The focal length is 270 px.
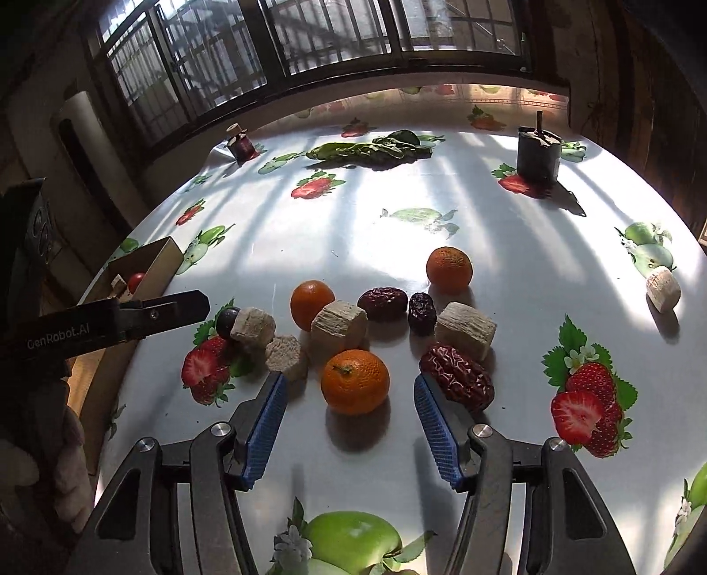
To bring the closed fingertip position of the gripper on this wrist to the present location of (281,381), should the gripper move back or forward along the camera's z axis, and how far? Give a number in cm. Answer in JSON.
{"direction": "back", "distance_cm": 1.9}

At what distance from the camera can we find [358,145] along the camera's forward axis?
352 mm

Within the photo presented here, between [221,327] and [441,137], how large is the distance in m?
0.439

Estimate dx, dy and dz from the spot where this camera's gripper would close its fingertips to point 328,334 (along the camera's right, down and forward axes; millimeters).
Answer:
(-13, -20, 22)

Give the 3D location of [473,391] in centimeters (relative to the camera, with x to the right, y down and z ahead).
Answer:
(5.8, 4.0, 11.2)

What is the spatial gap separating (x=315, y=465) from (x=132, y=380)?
0.209m

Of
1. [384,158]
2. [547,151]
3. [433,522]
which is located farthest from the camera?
[384,158]

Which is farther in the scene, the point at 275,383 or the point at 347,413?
the point at 347,413

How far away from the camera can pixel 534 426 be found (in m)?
0.109

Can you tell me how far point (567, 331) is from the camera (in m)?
0.135

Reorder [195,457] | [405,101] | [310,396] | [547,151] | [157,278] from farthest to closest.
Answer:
[405,101] → [157,278] → [547,151] → [310,396] → [195,457]

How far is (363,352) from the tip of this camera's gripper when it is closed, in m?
0.017

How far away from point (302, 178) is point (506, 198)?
0.928 ft

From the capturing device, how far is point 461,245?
20.5cm

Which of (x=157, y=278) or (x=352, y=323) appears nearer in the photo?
(x=352, y=323)

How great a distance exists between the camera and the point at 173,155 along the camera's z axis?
1287 millimetres

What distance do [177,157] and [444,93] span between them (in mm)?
1666

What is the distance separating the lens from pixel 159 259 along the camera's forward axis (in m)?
0.265

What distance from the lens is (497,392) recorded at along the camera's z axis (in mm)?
128

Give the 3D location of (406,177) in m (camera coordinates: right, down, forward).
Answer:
(0.070, -0.156, 0.300)

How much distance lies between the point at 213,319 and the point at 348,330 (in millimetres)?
139

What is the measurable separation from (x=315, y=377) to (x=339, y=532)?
0.310ft

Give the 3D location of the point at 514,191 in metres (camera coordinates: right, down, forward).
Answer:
(0.182, -0.126, 0.241)

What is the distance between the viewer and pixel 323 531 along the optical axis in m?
0.102

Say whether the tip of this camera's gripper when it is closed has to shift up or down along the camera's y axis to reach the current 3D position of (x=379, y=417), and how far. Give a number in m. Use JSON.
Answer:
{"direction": "down", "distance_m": 0.025}

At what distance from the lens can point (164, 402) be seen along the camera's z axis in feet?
0.571
